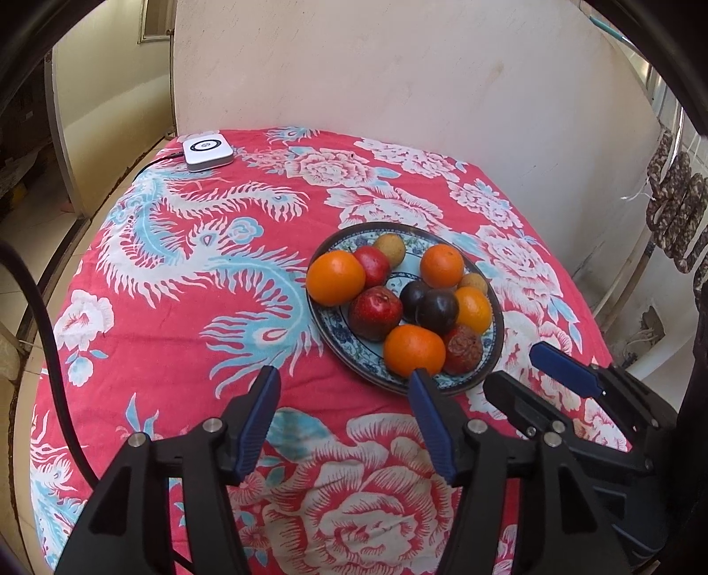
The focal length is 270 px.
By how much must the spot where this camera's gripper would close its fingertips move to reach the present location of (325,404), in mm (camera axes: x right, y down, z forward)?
(-9, 21, 10)

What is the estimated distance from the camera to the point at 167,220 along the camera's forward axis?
0.205 metres

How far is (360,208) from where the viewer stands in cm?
25.9

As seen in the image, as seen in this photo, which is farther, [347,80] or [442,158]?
[442,158]

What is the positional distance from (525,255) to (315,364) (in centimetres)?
28.8

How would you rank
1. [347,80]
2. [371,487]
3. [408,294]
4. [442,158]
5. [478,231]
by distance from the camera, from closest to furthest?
[371,487], [408,294], [478,231], [347,80], [442,158]

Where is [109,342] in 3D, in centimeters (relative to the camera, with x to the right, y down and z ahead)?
(-15.4, 2.7, 13.0)

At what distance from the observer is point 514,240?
11.58 inches

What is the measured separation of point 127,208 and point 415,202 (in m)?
0.320

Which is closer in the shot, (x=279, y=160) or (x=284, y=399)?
(x=284, y=399)

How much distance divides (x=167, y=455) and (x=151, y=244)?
0.626 feet

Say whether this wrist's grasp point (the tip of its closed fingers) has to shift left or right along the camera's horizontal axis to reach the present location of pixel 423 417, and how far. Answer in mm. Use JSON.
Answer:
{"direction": "right", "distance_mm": 31}

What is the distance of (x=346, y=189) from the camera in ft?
0.898

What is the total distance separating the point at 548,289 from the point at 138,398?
1.266 feet

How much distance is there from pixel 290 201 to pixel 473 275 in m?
0.176

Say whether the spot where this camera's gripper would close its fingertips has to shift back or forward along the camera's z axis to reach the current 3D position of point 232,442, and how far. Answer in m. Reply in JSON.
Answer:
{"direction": "back", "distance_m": 0.062}

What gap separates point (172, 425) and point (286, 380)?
0.234ft

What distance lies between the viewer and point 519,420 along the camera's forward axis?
0.311 feet

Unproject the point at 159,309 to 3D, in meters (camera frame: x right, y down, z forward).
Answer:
(-0.123, 0.005, 0.153)

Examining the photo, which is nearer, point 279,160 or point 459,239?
point 459,239

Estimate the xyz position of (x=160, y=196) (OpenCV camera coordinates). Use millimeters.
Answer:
(-191, -112, 223)

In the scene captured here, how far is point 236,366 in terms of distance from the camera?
0.143 meters

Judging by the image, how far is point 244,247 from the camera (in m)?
0.199

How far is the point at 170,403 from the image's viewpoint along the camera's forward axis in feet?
0.397

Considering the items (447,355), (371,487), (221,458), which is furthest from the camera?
(447,355)

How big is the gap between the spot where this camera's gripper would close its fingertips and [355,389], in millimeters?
24

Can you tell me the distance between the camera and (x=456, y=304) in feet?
0.490
